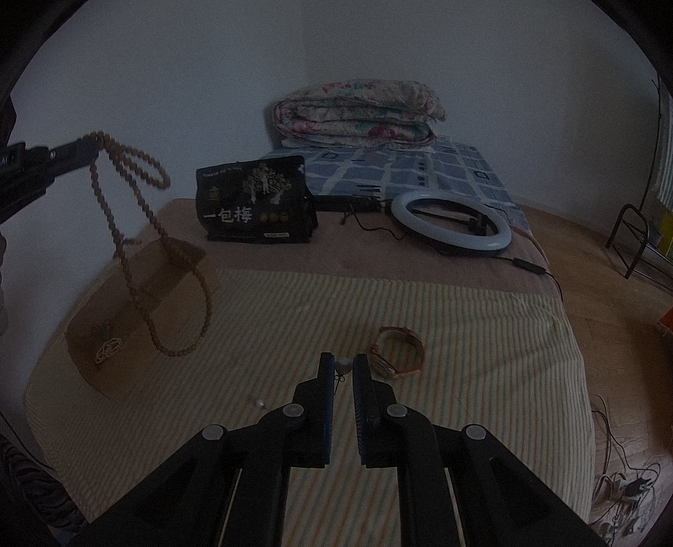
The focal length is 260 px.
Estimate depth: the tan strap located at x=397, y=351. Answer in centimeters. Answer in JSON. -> {"answer_cm": 28.1}
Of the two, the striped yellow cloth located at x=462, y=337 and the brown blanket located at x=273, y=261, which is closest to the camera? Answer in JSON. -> {"answer": "striped yellow cloth"}
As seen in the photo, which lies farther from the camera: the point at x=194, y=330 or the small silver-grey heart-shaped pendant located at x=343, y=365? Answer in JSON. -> {"answer": "point at x=194, y=330"}
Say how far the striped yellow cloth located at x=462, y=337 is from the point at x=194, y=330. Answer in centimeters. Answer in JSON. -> {"answer_cm": 35.1}
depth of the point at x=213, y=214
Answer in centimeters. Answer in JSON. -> {"answer_cm": 44.7}
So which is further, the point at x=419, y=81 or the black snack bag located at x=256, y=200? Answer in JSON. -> {"answer": "point at x=419, y=81"}
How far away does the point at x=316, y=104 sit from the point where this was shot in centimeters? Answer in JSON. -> {"answer_cm": 89.4}
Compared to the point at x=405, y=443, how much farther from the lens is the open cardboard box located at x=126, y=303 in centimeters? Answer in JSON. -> {"answer_cm": 28.6}
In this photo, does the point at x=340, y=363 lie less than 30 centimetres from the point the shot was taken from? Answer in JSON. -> {"answer": true}
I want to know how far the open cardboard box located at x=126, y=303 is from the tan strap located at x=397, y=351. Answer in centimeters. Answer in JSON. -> {"answer_cm": 45.5}
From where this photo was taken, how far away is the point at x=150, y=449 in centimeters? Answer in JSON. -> {"answer_cm": 19.3}
